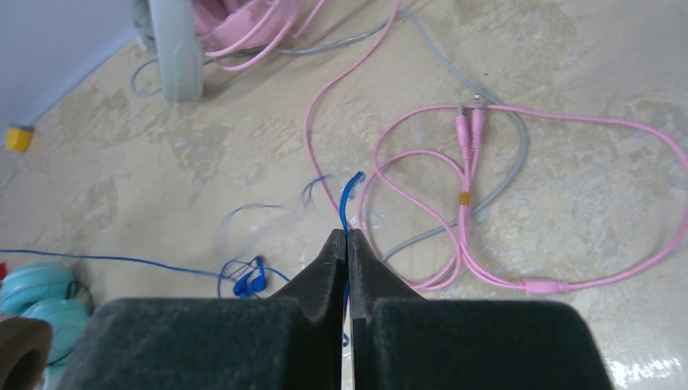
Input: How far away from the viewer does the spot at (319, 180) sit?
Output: Looks like 38.9 cm.
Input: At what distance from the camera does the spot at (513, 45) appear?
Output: That's 32.7 cm.
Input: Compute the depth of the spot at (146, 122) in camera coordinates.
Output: Roughly 53.1 cm.
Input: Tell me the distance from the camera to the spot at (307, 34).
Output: The camera is 43.0 cm from the spot at (307, 34).
